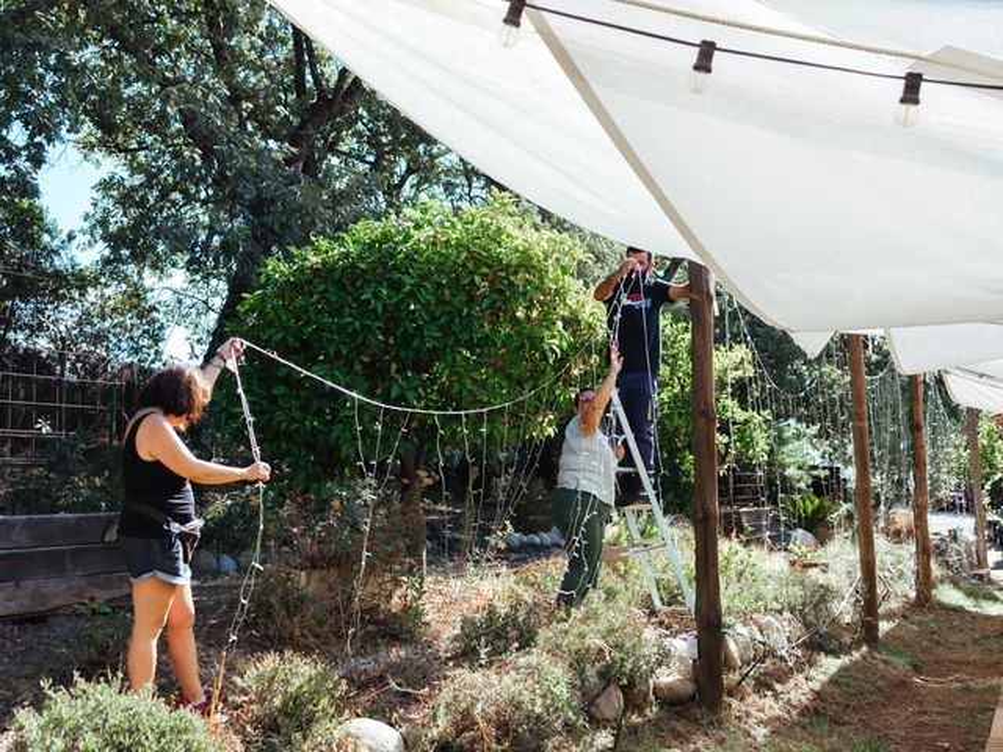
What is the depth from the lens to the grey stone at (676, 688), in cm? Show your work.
Edges: (652, 688), (696, 688)
Physical size parallel to the image plane ≈ 24.6 cm
Size in the image = 696 - 652 = 44 px
Focal length ≈ 940 px
Depth = focal length · physical size / size in the image = 940 · 24.6 / 44 = 525.5 cm
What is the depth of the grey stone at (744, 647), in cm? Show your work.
Edges: (736, 624), (750, 664)
Physical size parallel to the image plane ≈ 26.9 cm
Size in the image = √((750 - 736)² + (664 - 624)²) = 42 px
Depth = focal length · physical size / size in the image = 940 · 26.9 / 42 = 602.0 cm
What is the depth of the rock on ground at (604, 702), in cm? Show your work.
Edges: (609, 681), (608, 723)
Physical size parallel to the image plane ≈ 20.9 cm
Size in the image = √((609 - 608)² + (723 - 681)²) = 42 px
Depth = focal length · physical size / size in the image = 940 · 20.9 / 42 = 467.8 cm
